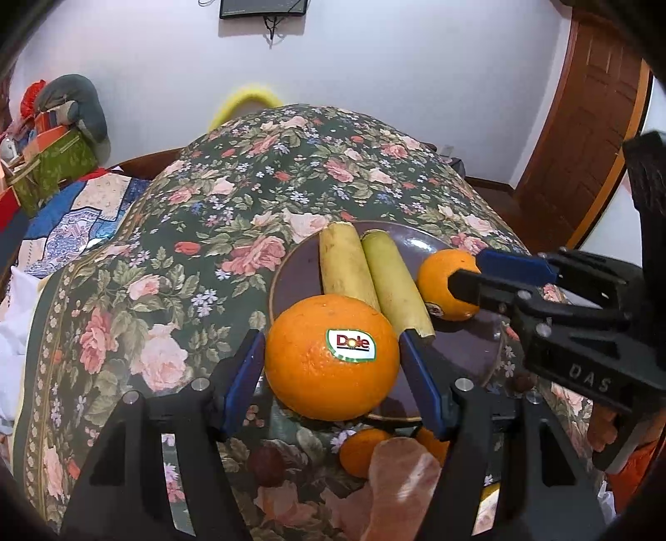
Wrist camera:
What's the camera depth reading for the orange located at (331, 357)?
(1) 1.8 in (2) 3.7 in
2
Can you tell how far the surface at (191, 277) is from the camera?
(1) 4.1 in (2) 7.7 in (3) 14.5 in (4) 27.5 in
2
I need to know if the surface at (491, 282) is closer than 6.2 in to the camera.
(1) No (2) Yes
2
